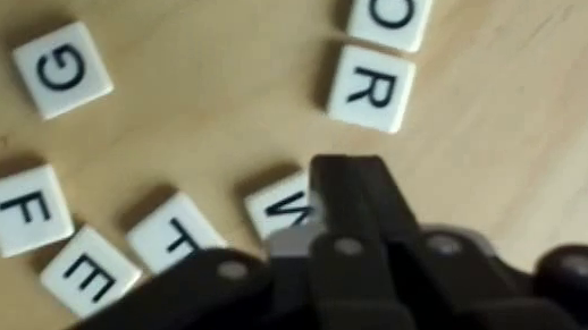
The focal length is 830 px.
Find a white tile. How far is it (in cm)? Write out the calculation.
Position in the image: (58, 60)
Opposite edges: (26, 86), (98, 54)
Apparent span = √((98 − 26)² + (86 − 54)²) = 79 px
Real span ≈ 1.9 cm
Depth = focal length × real span ÷ apparent span = 830 × 1.9 ÷ 79 = 20.0 cm
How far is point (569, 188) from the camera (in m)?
0.216
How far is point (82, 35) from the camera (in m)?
0.198
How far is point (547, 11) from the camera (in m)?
0.211
